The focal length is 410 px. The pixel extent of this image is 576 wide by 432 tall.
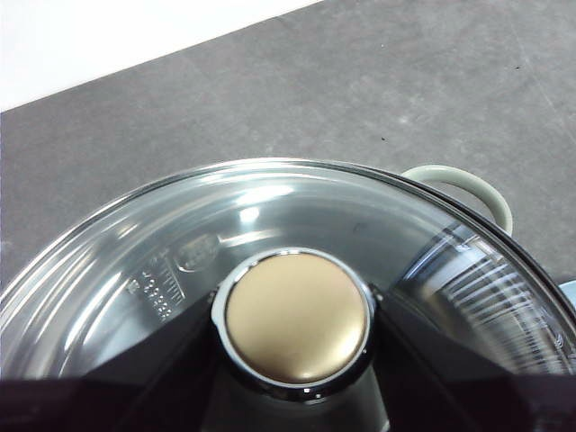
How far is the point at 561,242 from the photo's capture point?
35.6cm

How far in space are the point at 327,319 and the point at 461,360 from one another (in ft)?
0.100

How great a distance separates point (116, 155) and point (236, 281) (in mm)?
379

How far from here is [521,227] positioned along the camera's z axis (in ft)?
1.202

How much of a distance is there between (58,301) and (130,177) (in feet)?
0.926

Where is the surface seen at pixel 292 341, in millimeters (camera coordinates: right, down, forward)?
(0, 29, 96)

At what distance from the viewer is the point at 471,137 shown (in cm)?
43.7

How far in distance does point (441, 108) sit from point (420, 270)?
0.353 meters

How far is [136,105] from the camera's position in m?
0.482

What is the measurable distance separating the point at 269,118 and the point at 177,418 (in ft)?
1.328

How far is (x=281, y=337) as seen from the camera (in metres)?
0.096

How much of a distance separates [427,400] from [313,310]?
32 mm

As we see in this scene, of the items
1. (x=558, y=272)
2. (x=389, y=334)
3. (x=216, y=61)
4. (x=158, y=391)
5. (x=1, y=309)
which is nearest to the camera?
(x=158, y=391)

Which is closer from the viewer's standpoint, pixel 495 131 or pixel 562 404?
pixel 562 404

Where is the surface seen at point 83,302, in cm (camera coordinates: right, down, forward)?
(-8.0, 3.3, 15.6)

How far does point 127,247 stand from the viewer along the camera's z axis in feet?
0.544

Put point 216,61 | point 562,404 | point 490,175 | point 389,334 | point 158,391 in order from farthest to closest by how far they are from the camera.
point 216,61
point 490,175
point 389,334
point 158,391
point 562,404

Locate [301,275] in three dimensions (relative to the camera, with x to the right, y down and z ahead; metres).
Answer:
(0.002, 0.015, 0.105)

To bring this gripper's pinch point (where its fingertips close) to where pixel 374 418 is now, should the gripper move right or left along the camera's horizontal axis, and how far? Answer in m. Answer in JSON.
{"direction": "right", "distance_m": 0.023}

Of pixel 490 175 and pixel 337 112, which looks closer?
pixel 490 175

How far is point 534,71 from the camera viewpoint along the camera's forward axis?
0.504m

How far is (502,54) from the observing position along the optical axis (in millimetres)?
527

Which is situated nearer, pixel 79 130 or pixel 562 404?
pixel 562 404

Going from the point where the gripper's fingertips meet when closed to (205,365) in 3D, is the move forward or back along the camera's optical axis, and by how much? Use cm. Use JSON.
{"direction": "back", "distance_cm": 2.7}

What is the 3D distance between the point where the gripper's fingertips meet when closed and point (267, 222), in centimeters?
5.4

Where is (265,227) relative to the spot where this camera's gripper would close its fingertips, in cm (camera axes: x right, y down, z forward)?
(-1.3, -2.2, 4.7)

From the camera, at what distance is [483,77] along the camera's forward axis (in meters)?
0.499
